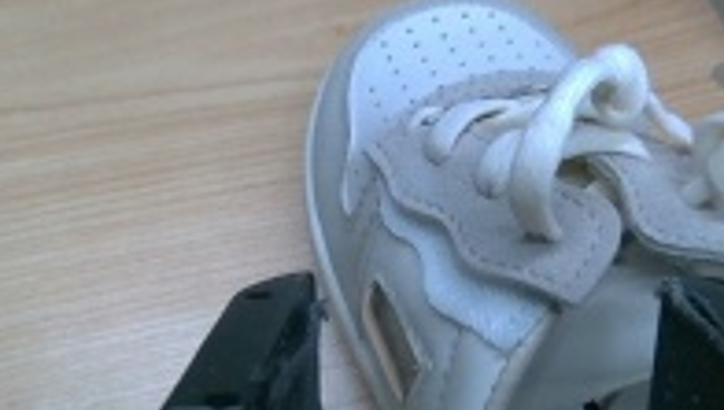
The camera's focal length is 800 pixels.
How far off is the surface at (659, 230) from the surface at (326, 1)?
Roughly 157 mm.
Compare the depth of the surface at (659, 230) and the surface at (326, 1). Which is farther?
The surface at (326, 1).
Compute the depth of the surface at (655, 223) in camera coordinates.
Roughly 101 mm.
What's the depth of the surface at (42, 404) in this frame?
Roughly 176 mm.
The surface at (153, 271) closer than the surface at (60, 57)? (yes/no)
Yes.
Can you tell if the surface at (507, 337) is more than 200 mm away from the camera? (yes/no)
No.
